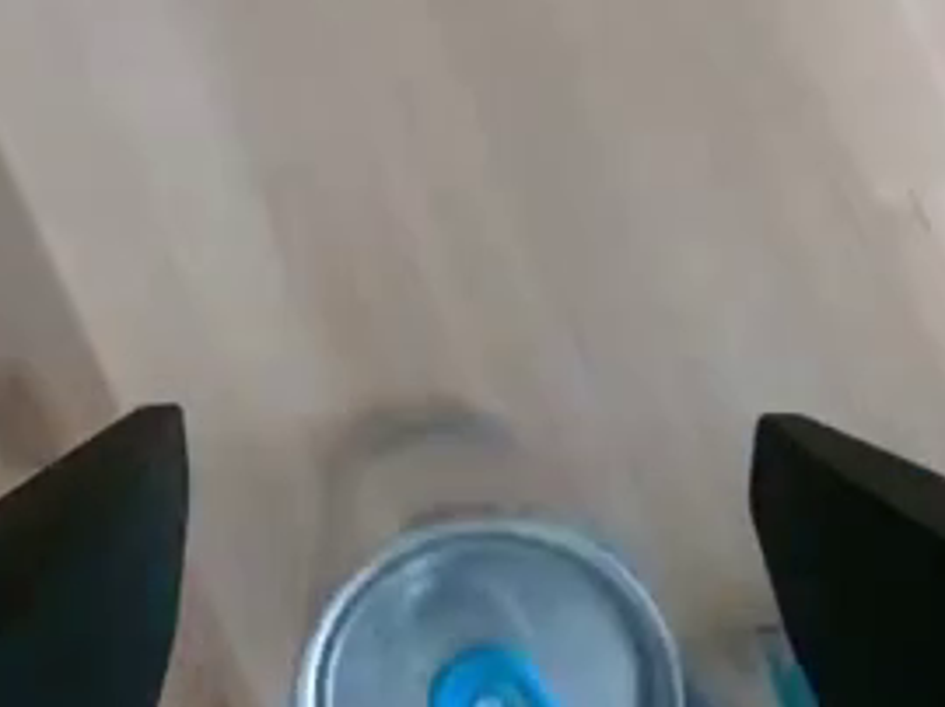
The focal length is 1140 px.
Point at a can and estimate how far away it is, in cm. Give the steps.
Location: (491, 663)
Opposite edges: (295, 701), (684, 701)
Span in the image = 684 - 295 = 389 px
Real span ≈ 5.3 cm
Depth = focal length * real span / span in the image = 1140 * 5.3 / 389 = 15.5 cm
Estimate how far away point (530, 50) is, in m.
0.29
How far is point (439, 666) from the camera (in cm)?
15.4
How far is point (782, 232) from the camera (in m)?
0.29
